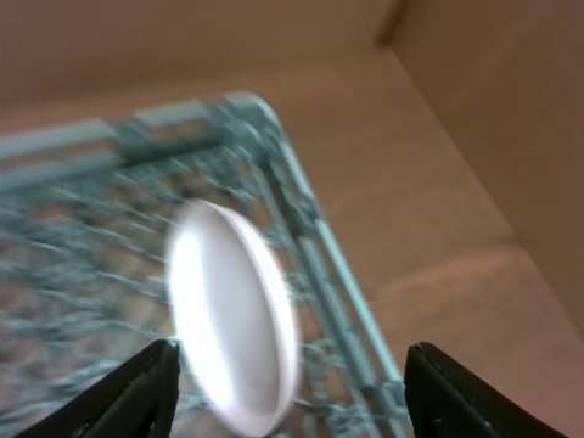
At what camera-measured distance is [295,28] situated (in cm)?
55.6

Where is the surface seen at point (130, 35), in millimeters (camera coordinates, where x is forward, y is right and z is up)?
(455, -188, 214)

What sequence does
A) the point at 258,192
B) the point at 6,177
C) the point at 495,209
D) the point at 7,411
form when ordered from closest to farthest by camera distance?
the point at 7,411, the point at 6,177, the point at 258,192, the point at 495,209

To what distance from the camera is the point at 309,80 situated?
0.584 metres

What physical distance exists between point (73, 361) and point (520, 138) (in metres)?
0.574

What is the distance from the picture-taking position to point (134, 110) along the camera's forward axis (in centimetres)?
50.6

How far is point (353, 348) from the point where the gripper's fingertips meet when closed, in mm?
309

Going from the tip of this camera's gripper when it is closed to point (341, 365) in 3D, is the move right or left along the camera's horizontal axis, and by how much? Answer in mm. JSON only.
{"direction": "right", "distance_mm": 51}

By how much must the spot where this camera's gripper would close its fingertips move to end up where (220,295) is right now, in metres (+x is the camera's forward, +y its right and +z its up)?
(0.247, -0.061, -0.031)

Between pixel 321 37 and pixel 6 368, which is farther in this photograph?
pixel 321 37

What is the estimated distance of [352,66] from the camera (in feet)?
2.029

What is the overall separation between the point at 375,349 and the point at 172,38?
427 millimetres

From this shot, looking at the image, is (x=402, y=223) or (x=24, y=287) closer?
(x=24, y=287)

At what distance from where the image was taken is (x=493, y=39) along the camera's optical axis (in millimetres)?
509

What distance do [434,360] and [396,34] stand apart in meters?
0.671

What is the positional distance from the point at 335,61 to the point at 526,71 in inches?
10.45

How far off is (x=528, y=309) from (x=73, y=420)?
567 mm

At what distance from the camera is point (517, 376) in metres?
0.465

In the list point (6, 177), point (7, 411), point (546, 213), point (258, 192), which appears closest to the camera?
point (7, 411)

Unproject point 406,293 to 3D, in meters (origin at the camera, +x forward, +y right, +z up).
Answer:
(0.476, 0.138, -0.090)

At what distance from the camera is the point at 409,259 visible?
0.495 m

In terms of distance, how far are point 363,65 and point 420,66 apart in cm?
9.0

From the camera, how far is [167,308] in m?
0.403

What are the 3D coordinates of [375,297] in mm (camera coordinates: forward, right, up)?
(465, 98, -92)

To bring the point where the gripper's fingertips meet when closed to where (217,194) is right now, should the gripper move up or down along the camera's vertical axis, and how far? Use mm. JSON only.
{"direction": "up", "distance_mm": 63}

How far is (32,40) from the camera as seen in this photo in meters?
0.410
